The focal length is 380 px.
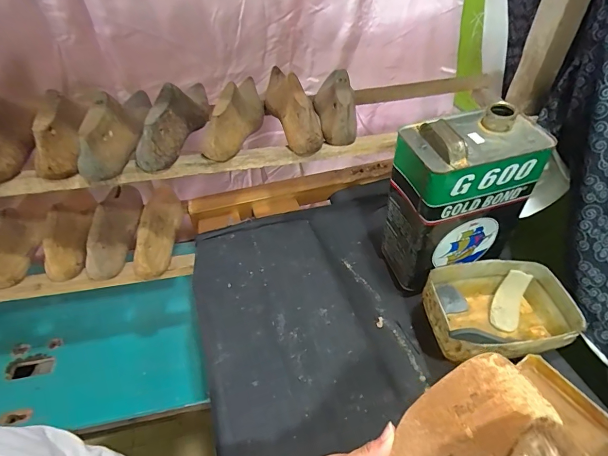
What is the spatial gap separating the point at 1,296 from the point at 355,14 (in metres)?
0.984

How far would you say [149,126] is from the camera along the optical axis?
0.476 meters

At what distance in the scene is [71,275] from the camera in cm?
62.0

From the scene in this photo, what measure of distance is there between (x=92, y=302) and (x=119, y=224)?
356 millimetres

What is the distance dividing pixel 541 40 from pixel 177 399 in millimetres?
910

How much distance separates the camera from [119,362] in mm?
773

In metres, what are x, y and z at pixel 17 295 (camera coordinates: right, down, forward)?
(-0.462, 0.108, 0.608)

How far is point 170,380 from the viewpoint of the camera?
2.478 ft

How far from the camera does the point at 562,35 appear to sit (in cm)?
59.0

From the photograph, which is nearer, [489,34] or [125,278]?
[125,278]

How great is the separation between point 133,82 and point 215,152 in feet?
1.564

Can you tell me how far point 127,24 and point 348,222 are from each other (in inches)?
24.48

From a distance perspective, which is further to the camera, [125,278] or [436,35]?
[436,35]

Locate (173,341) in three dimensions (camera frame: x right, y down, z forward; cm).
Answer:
(-28.3, 24.5, 81.6)

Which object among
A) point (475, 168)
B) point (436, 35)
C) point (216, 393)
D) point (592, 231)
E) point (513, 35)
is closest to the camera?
point (475, 168)

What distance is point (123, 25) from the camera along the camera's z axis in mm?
788

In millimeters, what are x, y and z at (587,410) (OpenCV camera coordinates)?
(331, 214, 441)

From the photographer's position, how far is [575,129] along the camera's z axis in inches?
23.25

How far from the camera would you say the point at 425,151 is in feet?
1.520

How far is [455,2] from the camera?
0.897 m

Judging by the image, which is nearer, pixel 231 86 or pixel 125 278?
pixel 231 86

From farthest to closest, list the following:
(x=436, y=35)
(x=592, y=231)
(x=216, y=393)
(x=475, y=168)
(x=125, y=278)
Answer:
(x=436, y=35)
(x=125, y=278)
(x=592, y=231)
(x=216, y=393)
(x=475, y=168)

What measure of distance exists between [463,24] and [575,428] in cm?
85.1
